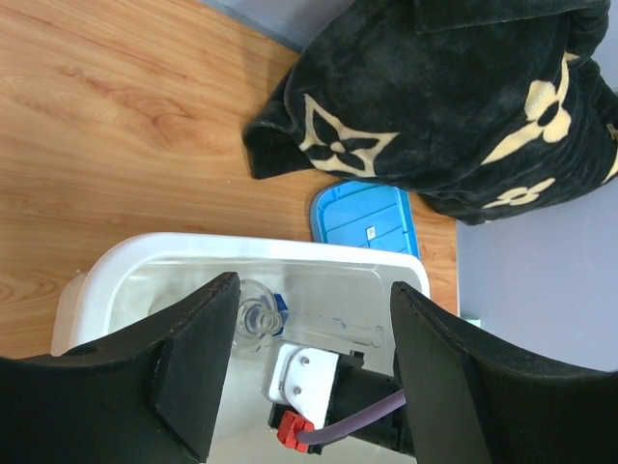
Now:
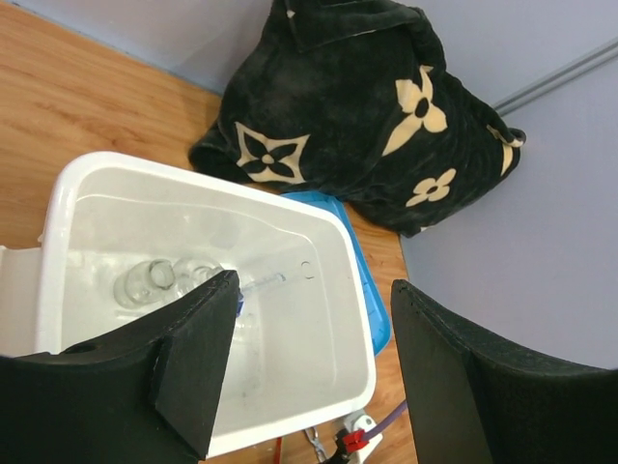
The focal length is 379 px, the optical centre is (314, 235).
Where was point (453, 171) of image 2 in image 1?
[551, 180]
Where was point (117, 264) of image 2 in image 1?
[153, 283]
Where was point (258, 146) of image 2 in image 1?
[329, 130]
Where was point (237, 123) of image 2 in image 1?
[306, 96]
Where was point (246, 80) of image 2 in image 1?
[330, 48]
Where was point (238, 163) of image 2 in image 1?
[301, 147]
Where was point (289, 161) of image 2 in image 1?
[363, 154]
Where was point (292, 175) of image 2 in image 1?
[362, 168]
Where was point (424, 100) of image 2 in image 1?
[555, 104]
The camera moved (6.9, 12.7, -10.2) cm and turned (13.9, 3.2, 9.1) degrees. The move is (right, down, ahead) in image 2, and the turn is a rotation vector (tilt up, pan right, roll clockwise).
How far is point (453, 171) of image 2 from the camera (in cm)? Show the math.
Same point in image 1: (551, 180)
Lens distortion: small
Corrected for the turn = (551, 180) rotated by (-13.9, -3.2, -9.1) degrees = (515, 239)
Shift in y = 239 - 171 = 68 px
Pixels from centre = 239 - 235 = 4 px
Depth = (focal length × move down - pixels from centre × move ahead) / shift = (379 × 12.7 - 4 × (-10.2)) / 68 = (4813.3 - (-40.8)) / 68 = 4854.1 / 68 = 71.4 cm
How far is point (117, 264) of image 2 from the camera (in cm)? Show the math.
Same point in image 1: (153, 283)
Lens distortion: small
Corrected for the turn = (153, 283) rotated by (-13.9, -3.2, -9.1) degrees = (133, 414)
Shift in y = 414 - 264 = 150 px
Pixels from centre = 414 - 235 = 179 px
Depth = (focal length × move down - pixels from centre × move ahead) / shift = (379 × 12.7 - 179 × (-10.2)) / 150 = (4813.3 - (-1825.8)) / 150 = 6639.1 / 150 = 44.3 cm
